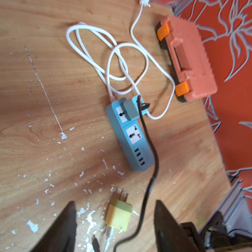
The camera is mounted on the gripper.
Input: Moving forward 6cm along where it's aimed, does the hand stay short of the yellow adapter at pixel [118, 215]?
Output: yes
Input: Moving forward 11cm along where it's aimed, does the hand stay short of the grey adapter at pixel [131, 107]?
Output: yes
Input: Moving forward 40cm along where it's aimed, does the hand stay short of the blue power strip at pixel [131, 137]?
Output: no
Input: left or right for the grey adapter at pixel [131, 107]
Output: right
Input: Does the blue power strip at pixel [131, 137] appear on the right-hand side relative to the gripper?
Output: yes
